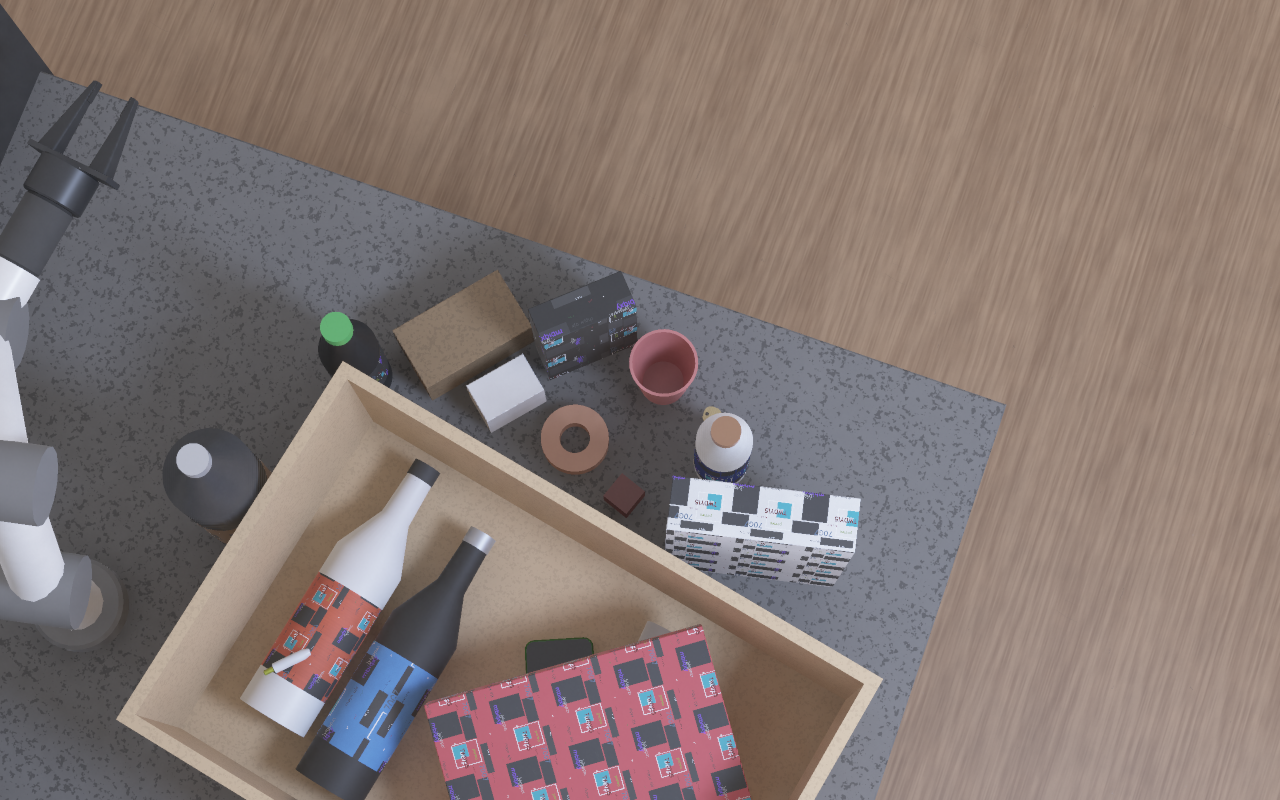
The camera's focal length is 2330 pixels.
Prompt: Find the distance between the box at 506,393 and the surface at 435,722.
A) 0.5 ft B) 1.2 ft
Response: B

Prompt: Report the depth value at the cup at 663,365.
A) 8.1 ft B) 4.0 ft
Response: A

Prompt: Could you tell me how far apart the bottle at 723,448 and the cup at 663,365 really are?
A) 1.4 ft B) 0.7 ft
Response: B

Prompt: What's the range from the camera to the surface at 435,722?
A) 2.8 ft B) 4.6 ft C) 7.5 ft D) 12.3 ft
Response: C

